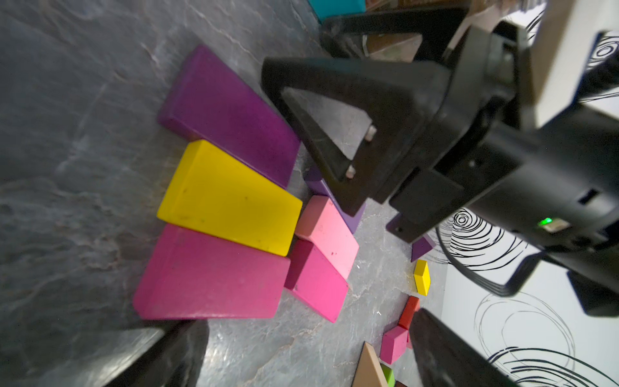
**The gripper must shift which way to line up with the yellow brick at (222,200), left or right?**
left

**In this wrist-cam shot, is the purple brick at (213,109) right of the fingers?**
No.

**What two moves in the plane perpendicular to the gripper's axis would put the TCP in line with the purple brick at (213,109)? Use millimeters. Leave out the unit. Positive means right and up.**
-35, 78

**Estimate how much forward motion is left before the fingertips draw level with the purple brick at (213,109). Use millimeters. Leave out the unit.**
23

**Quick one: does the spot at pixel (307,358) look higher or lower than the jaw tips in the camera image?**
Lower.

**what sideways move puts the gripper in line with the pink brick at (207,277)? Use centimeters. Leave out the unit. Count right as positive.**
-3.8

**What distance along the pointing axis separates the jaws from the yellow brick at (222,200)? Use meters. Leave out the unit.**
0.013

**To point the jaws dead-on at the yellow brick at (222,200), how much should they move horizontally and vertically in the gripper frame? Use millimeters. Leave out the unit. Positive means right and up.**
-34, 48

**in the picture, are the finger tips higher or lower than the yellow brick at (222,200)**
Lower.

